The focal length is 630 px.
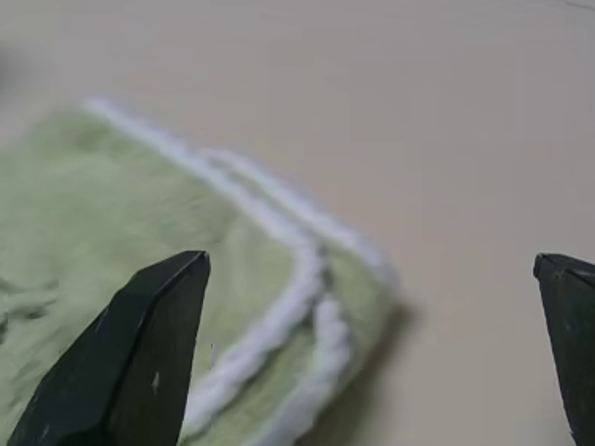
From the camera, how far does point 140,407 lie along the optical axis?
0.288ft

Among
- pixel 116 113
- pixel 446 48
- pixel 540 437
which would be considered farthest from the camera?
pixel 446 48

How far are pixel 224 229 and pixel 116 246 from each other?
1.37 inches

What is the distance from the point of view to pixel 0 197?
0.700 feet

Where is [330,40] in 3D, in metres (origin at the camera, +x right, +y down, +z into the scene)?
(0.020, -0.106, 0.363)

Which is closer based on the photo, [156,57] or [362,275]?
[362,275]

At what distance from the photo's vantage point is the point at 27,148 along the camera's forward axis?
23.1 cm

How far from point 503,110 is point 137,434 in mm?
260

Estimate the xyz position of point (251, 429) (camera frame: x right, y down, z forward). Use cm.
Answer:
(-1.2, 5.3, 16.0)

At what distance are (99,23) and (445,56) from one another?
0.215 meters

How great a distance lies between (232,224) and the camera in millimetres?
198

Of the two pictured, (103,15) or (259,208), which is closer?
(259,208)

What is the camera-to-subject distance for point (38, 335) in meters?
0.169

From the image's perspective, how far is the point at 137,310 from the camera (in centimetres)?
9.6

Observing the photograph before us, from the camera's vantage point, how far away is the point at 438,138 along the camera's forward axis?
28.5 cm

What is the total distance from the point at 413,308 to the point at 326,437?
2.18 inches

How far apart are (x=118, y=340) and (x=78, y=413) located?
0.54 inches

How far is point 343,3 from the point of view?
0.402 metres

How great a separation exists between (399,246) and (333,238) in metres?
0.049

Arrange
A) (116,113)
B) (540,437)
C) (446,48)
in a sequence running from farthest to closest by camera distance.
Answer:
(446,48) > (116,113) > (540,437)

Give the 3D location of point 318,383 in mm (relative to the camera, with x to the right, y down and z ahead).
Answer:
(6, 43, 166)

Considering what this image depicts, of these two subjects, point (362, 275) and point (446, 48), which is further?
point (446, 48)

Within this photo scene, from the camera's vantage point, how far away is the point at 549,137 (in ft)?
0.928
